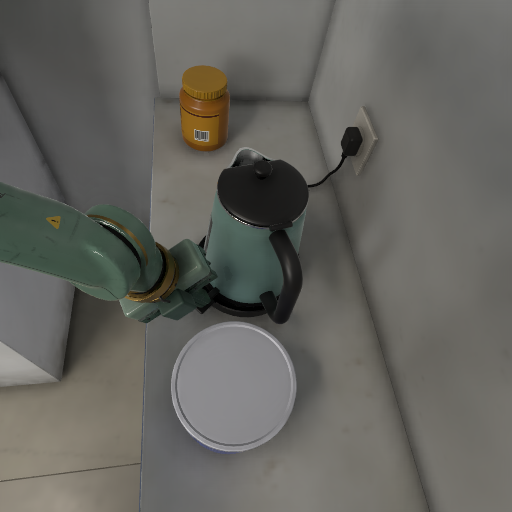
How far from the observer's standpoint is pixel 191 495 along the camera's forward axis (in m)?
0.467

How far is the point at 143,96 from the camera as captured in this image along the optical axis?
89.6 cm

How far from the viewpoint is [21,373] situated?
965 mm

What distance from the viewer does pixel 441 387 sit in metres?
0.456

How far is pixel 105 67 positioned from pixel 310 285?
0.672 meters

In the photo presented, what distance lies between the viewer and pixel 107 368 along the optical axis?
1113 millimetres

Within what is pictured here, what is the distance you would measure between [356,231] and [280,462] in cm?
40.4

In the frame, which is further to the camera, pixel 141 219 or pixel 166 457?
pixel 141 219

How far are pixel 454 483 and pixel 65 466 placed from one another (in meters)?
0.962

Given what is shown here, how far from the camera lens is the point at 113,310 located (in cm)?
121.0

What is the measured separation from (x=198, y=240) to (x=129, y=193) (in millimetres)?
623

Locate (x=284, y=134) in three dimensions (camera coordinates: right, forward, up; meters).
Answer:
(0.066, 0.849, 0.283)

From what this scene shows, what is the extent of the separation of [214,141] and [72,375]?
82.4cm

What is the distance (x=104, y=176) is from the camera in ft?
3.631

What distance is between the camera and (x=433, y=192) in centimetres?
45.5

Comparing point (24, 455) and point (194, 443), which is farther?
point (24, 455)

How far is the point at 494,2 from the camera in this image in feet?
1.160

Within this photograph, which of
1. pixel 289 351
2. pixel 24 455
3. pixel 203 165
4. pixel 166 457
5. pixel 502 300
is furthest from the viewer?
pixel 24 455

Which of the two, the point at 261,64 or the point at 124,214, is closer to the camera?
the point at 124,214

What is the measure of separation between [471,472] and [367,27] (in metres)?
0.655

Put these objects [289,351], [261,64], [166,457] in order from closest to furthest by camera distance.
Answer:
[166,457], [289,351], [261,64]

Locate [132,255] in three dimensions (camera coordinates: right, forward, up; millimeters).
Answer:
(-111, 328, 0)

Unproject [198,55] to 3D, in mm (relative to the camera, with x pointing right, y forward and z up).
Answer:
(-125, 792, 436)
